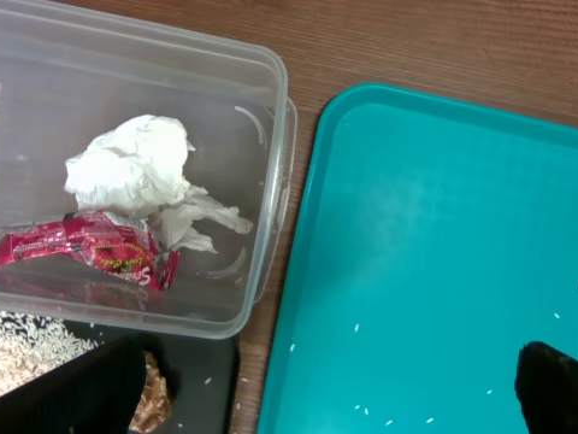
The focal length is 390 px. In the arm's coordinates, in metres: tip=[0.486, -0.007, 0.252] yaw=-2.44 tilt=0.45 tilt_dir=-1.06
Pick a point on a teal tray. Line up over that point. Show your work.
Teal tray: at (471, 211)
Spot straight below the gripper: (303, 252)
Error right in the image ≈ 0.152 m
Error up in the image ≈ 0.036 m
Image right, in the arm's axes = (cos(yaw), sin(yaw)) = (cos(-2.44), sin(-2.44)) = (-0.764, -0.645)
Image up, in the arm's axes = (-sin(yaw), cos(yaw)) = (0.645, -0.764)
Move = error right × image right + error up × image up = 0.152 × (-0.764, -0.645) + 0.036 × (0.645, -0.764) = (-0.093, -0.126) m
Goal = tip + move = (0.486, -0.007) + (-0.093, -0.126) = (0.393, -0.133) m
Distance to move = √((-0.093)² + (-0.126)²) = 0.157 m
Lined up before moving (within 0.02 m)? 0.157 ≥ 0.02, so no
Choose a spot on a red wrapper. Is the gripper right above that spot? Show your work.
Red wrapper: at (105, 240)
Spot straight below the gripper: (303, 252)
Error right in the image ≈ -0.147 m
Error up in the image ≈ 0.013 m
Image right, in the arm's axes = (cos(yaw), sin(yaw)) = (cos(-2.44), sin(-2.44)) = (-0.764, -0.645)
Image up, in the arm's axes = (-sin(yaw), cos(yaw)) = (0.645, -0.764)
Move = error right × image right + error up × image up = -0.147 × (-0.764, -0.645) + 0.013 × (0.645, -0.764) = (0.121, 0.085) m
Goal = tip + move = (0.486, -0.007) + (0.121, 0.085) = (0.607, 0.078) m
Distance to move = √(0.121² + 0.085²) = 0.148 m
Lined up (within 0.02 m)? 0.148 ≥ 0.02, so no
